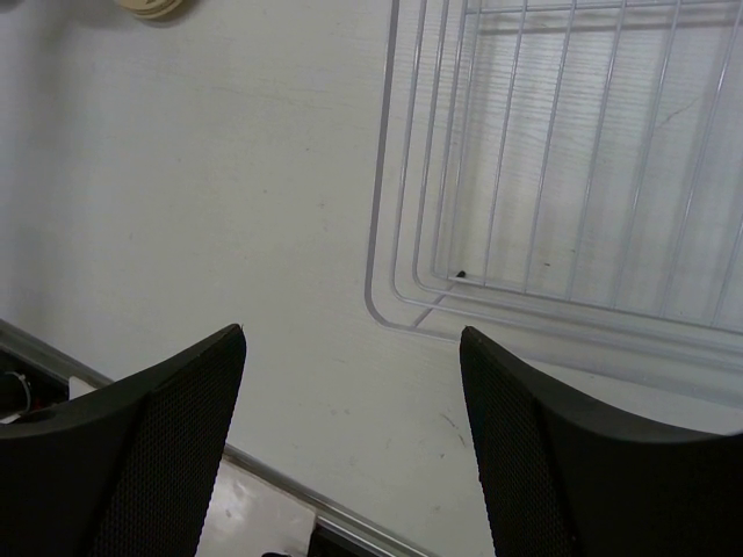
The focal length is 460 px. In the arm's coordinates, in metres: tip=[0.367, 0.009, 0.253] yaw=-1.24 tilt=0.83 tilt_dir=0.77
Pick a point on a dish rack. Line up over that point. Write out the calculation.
Dish rack: pixel (558, 209)
Where the gripper would land: (491, 264)
Offset right in the image ≈ 0.048 m
Offset up in the image ≈ 0.045 m
Image right, in the arm's axes = (cos(yaw), sin(yaw)) = (cos(-1.24), sin(-1.24)) = (0.325, -0.946)
Image up, in the arm's axes = (-sin(yaw), cos(yaw)) = (0.946, 0.325)
Move = offset right × image right + offset up × image up = 0.048 × (0.325, -0.946) + 0.045 × (0.946, 0.325) = (0.058, -0.031) m
Target = tip + move = (0.367, 0.009) + (0.058, -0.031) = (0.425, -0.022) m
Distance to move = √(0.058² + (-0.031)²) = 0.066 m
Lined up already (within 0.02 m)? 0.066 ≥ 0.02, so no
